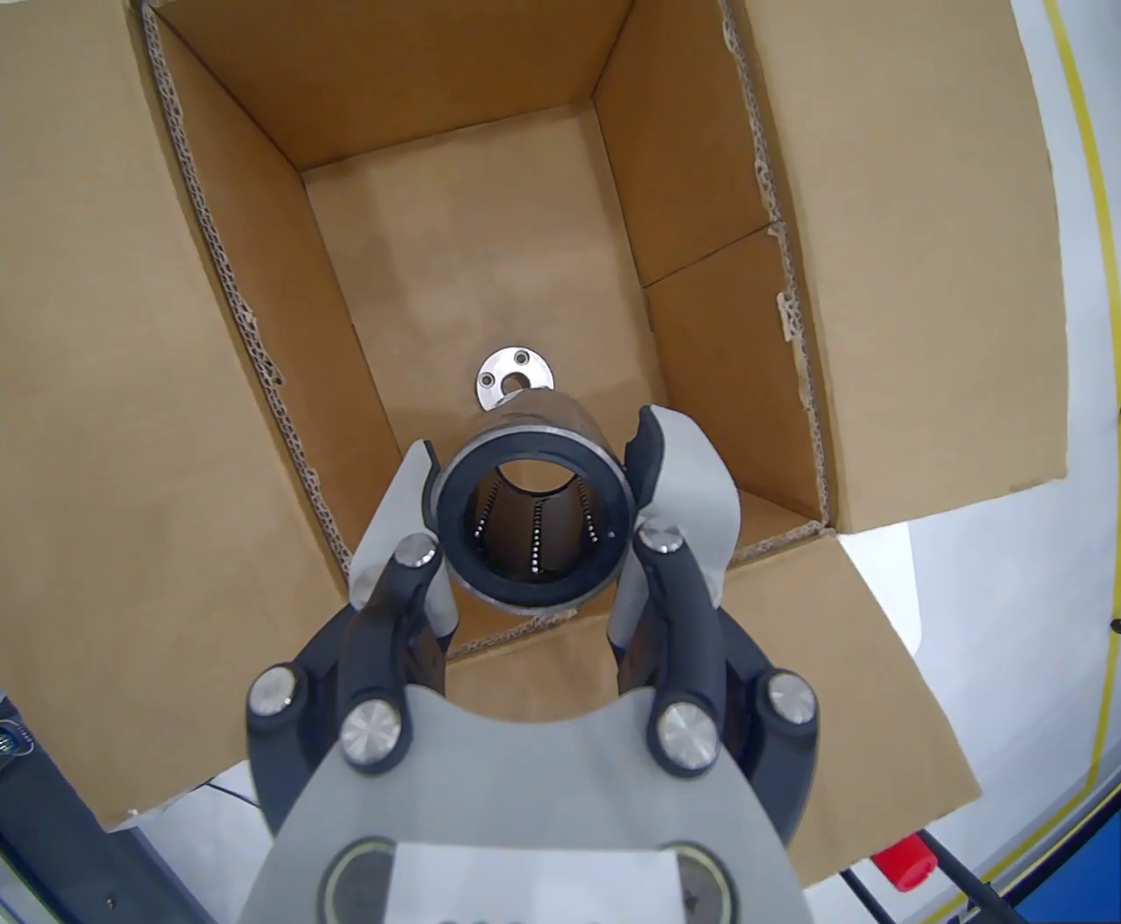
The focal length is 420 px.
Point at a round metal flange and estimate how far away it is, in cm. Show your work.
Position in the image: (519, 364)
Edges: (476, 386), (545, 361)
Apparent size = sqrt((545 - 476)^2 + (386 - 361)^2) = 73 px
Real size ≈ 5.3 cm
Distance = focal length * real size / apparent size = 420 * 5.3 / 73 = 30.5 cm
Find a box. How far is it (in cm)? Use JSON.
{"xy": [278, 226], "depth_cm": 21.7}
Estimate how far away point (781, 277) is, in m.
0.18
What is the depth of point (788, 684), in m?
0.07
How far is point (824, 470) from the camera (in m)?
0.20
